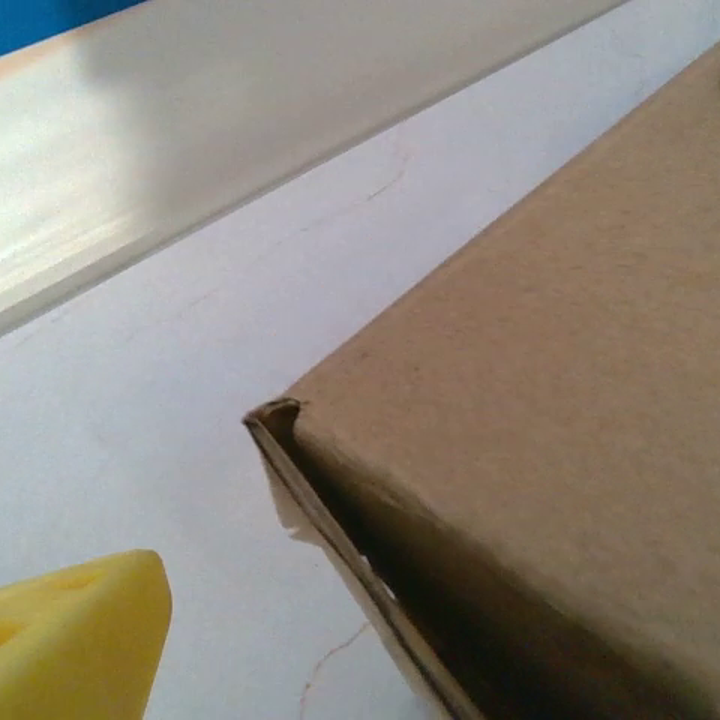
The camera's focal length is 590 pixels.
- the paper box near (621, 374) alignment move from the gripper axis: 2.3 cm to the right, 4.3 cm up
- the paper box depth estimate: 6.4 cm
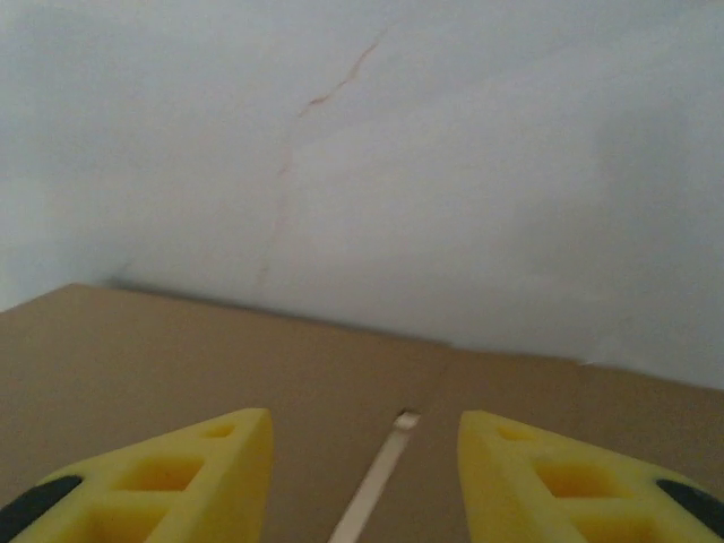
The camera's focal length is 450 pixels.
- the slit near (379, 475) alignment move from the gripper axis: 0.5 cm to the right, 5.2 cm down
- the slit near (379, 475) depth estimate: 14.4 cm
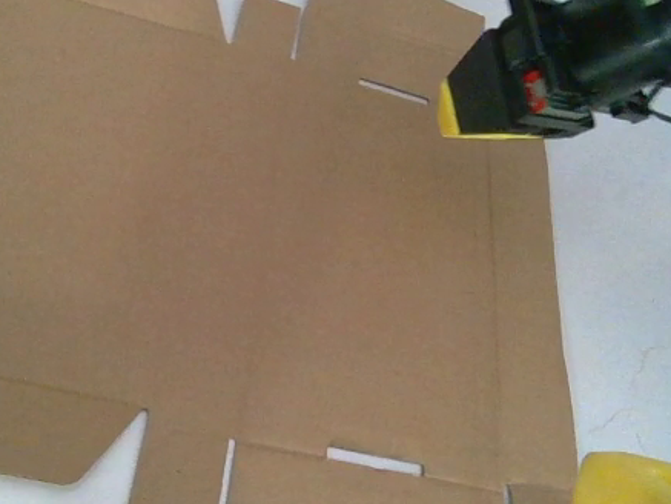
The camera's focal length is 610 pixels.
- the slit near (395, 91) depth estimate: 46.2 cm
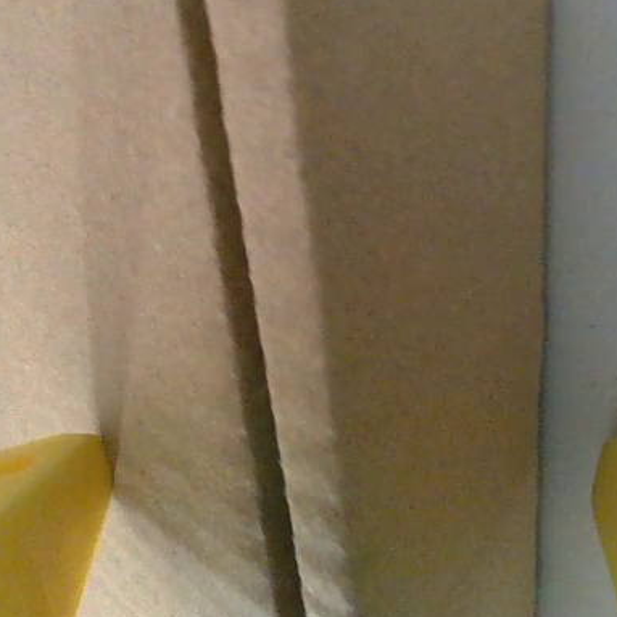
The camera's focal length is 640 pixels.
- the box near (393, 174) depth estimate: 6.2 cm
